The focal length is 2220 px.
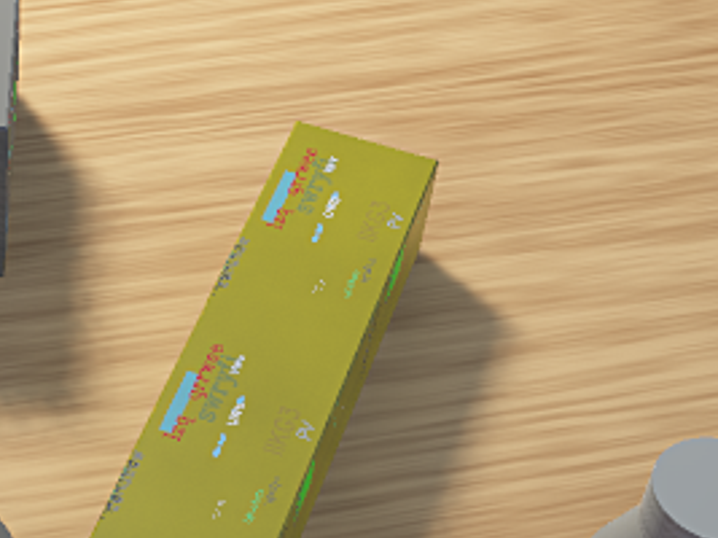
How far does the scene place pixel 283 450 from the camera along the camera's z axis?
592 millimetres

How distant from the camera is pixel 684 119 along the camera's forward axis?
77.2cm

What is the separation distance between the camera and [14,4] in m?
0.674

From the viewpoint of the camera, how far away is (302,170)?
672mm

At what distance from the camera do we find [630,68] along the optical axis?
0.788 meters

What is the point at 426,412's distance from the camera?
660 mm

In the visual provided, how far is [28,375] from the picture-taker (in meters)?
0.649
